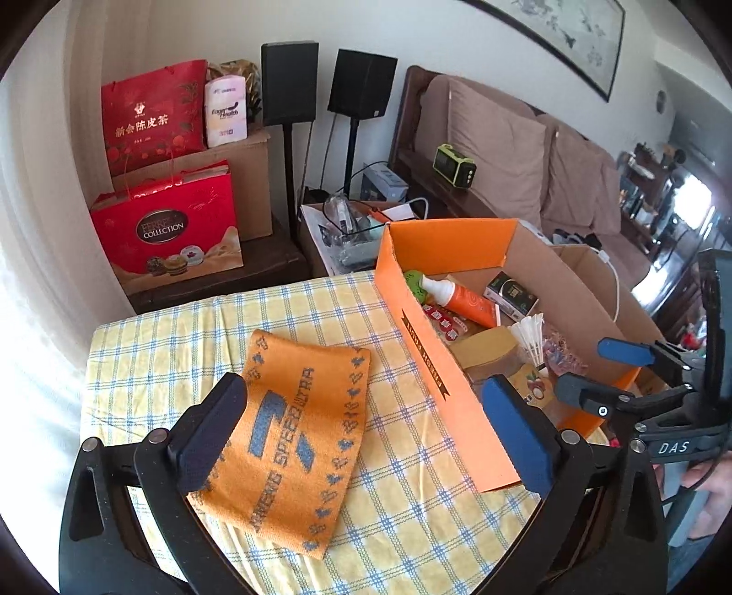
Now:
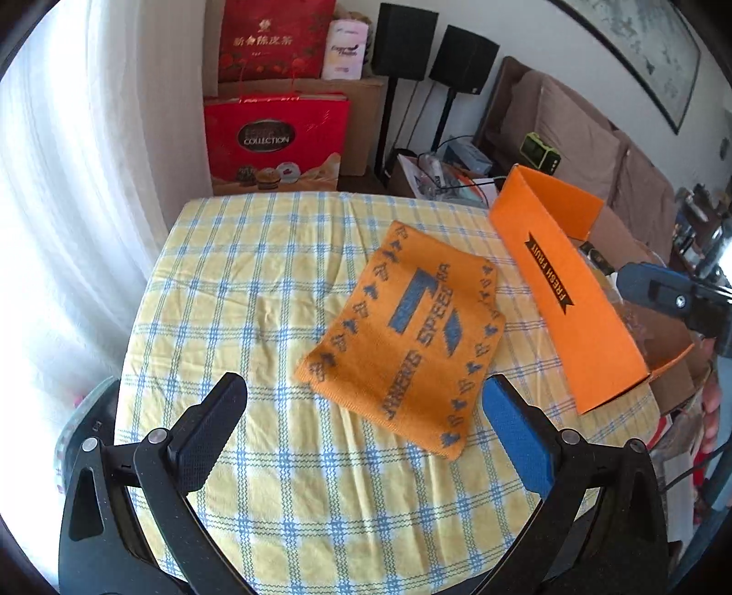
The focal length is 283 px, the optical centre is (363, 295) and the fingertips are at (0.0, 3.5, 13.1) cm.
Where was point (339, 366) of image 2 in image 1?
[213, 491]
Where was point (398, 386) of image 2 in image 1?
[262, 504]
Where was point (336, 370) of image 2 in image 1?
[211, 496]
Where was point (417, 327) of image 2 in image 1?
[271, 452]
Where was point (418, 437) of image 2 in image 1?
[286, 544]
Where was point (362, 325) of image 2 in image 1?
[228, 453]
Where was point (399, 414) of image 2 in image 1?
[263, 528]
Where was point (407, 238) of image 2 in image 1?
[267, 348]
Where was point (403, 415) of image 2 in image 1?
[267, 529]
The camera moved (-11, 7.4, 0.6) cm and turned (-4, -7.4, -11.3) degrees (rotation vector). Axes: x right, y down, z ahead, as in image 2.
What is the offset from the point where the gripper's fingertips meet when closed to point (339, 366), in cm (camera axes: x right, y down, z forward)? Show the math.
In image 1: (213, 491)
Lens distortion: too large to triangulate
Estimated depth ≈ 18.2 cm
Right of the camera = (x - centre x) * depth / focal length = (339 - 363) * 18.2 / 283 = -1.5 cm
Down from the camera = (y - centre y) * depth / focal length = (366 - 295) * 18.2 / 283 = 4.6 cm
Offset = (right, down, depth) - fingertips = (-1.5, 4.6, 18.2) - (0.0, 3.5, 13.1) = (-1.5, 1.1, 5.1) cm
Would the fingertips close on that exact spot? no
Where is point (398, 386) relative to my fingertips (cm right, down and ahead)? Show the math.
In image 1: (262, 504)
Lens distortion: too large to triangulate
Estimated depth ≈ 18.2 cm
Right of the camera ≈ 2.3 cm
Down from the camera ≈ 6.1 cm
Offset = (right, down, depth) - fingertips = (2.3, 6.1, 18.2) - (0.0, 3.5, 13.1) = (2.3, 2.6, 5.1) cm
Would the fingertips close on that exact spot? no
